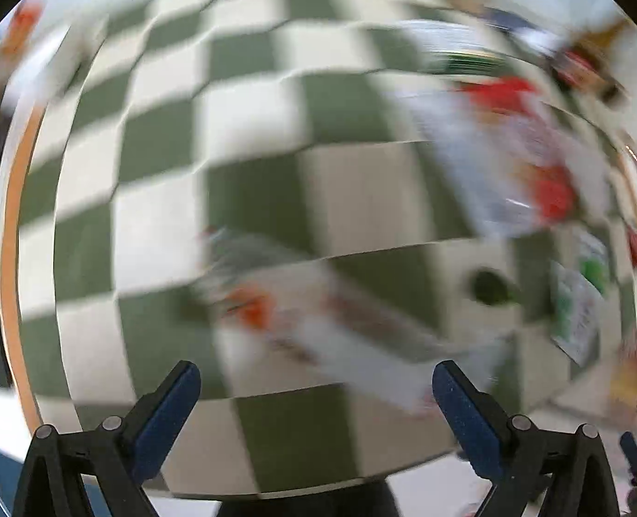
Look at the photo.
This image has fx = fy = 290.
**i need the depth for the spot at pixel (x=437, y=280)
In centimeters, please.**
approx. 19.8 centimetres

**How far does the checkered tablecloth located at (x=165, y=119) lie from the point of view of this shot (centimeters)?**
approx. 21.8 centimetres

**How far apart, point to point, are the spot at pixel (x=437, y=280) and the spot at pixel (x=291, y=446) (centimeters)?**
approx. 16.4 centimetres

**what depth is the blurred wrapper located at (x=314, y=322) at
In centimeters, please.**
approx. 19.0 centimetres

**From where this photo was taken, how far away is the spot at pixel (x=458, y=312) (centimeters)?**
approx. 19.3 centimetres

